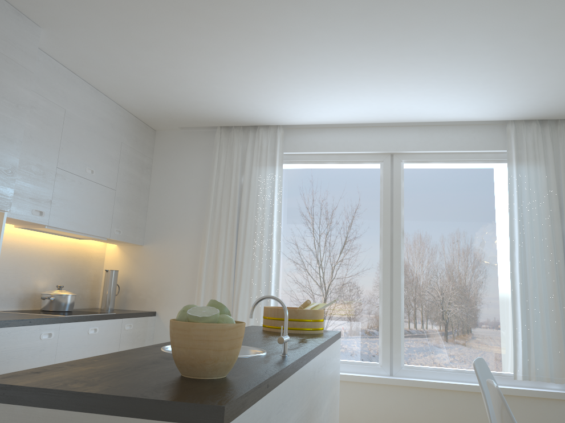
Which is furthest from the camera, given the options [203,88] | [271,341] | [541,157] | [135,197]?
[135,197]

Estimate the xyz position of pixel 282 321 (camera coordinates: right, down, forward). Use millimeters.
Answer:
(0, 646, 3003)

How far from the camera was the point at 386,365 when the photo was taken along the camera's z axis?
428 centimetres

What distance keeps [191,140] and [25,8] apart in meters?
2.22

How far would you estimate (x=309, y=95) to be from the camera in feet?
12.9

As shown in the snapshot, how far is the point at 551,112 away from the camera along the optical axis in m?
4.02

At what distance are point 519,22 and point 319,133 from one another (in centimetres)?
219

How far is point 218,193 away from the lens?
4.72 meters

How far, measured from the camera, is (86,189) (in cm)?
393

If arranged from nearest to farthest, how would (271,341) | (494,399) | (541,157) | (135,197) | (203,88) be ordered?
(494,399) → (271,341) → (203,88) → (541,157) → (135,197)

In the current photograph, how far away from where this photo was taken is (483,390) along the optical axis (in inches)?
96.9

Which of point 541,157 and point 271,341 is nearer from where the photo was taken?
point 271,341

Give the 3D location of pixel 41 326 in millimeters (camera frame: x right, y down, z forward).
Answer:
(-1494, 713, 3186)

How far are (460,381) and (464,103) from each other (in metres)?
2.23

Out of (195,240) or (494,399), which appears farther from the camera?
(195,240)

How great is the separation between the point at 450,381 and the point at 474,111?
2.20 m

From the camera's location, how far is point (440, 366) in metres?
4.23

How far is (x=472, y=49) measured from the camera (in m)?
3.06

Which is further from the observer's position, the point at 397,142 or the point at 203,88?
the point at 397,142

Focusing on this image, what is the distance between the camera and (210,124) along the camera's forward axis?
15.6ft

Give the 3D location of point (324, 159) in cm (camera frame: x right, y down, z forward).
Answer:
(39, -48, 469)

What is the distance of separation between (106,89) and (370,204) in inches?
96.7

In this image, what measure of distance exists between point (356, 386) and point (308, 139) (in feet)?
7.19
